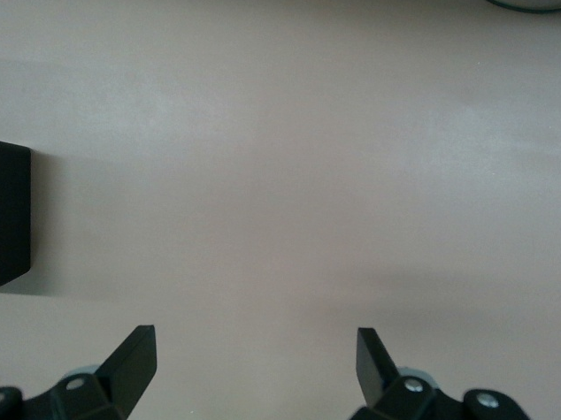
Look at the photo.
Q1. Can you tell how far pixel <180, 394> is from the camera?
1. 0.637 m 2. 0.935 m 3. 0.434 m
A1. 1.

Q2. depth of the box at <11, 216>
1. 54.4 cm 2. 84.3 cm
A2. 1.

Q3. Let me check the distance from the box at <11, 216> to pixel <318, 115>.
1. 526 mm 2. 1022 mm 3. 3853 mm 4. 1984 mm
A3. 1.

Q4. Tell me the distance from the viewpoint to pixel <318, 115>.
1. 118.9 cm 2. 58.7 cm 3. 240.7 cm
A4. 2.

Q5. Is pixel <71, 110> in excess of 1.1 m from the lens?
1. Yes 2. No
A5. 2.

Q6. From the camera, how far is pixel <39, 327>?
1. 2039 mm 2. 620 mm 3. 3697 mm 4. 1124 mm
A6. 2.

